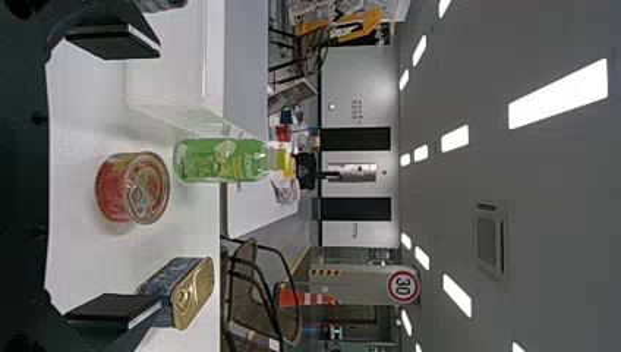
For the surface at (x=196, y=194) and the surface at (x=185, y=313), whose distance to the camera is larger? Tell me briefly.
Answer: Probably the surface at (x=196, y=194).
How far does the camera sit from the surface at (x=507, y=78)? Tell me briefly.
Answer: It's 3.20 m away.
How far is the surface at (x=507, y=78) to the surface at (x=185, y=313)? Tell me briefly.
Answer: roughly 3.71 m
